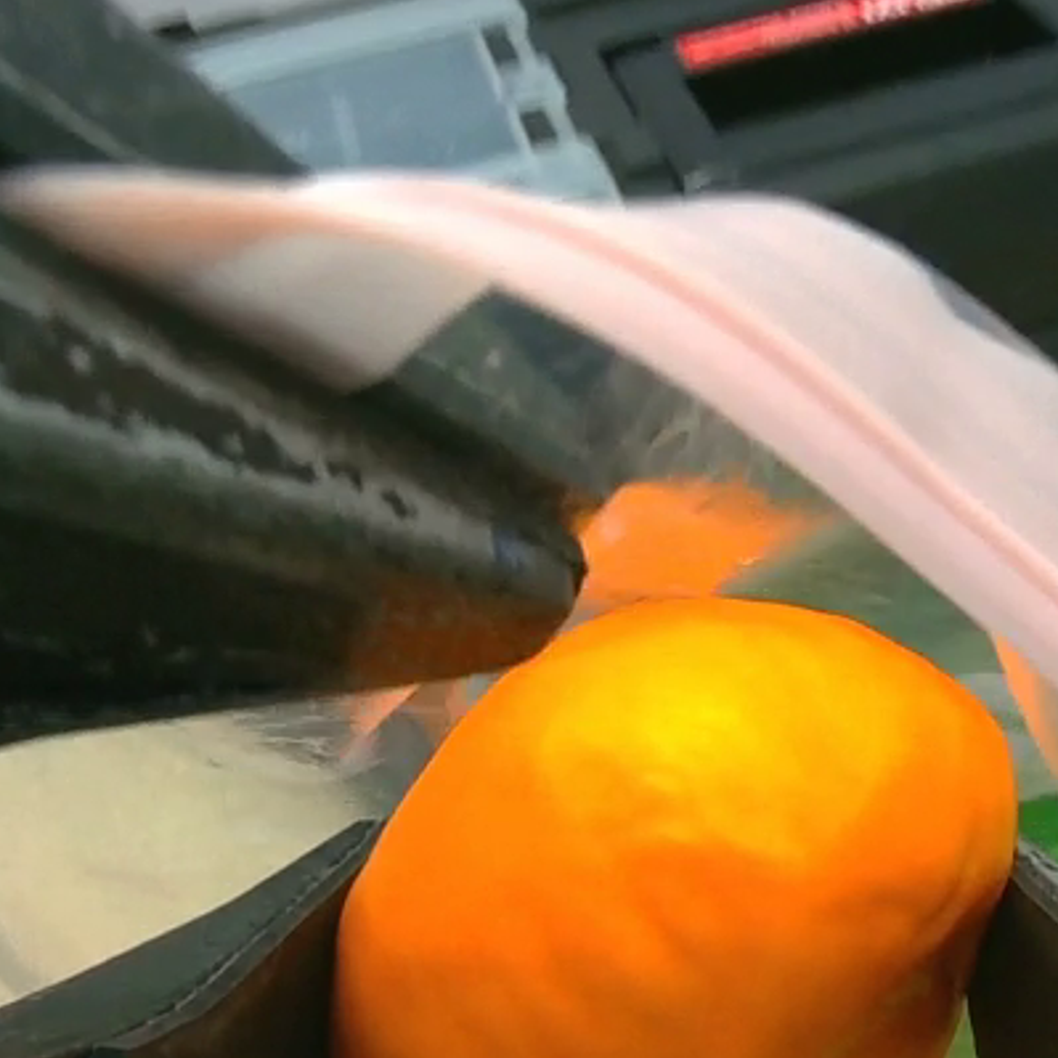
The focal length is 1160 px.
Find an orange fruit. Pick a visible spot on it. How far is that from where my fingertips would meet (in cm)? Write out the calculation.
Where the fingertips would meet: pixel (680, 845), depth ≈ 14.6 cm
Orange fruit: pixel (682, 879), depth ≈ 8.9 cm
Forward = object depth - fingertip depth = 8.9 - 14.6 = -5.7 cm
Right of the fingertips ≈ 0.1 cm
Down from the fingertips ≈ -1.1 cm
Distance = sqrt(forward^2 + right^2 + down^2) = sqrt((-5.7)^2 + 0.1^2 + (-1.1)^2) = 5.8 cm
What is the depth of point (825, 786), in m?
0.093
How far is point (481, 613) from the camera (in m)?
0.061
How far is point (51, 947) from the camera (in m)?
0.382
